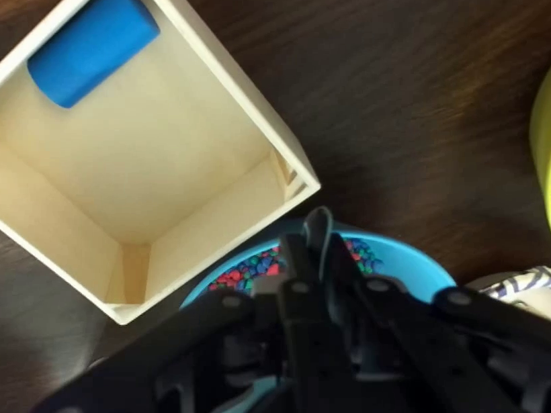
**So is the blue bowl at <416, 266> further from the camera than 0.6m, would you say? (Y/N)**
N

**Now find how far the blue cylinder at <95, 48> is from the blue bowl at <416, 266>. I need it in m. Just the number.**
0.205

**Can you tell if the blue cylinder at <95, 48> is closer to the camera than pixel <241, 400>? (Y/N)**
N

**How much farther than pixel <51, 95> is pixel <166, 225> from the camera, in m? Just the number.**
0.074

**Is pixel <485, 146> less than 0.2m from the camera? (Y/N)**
N

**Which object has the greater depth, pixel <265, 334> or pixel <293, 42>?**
pixel <293, 42>

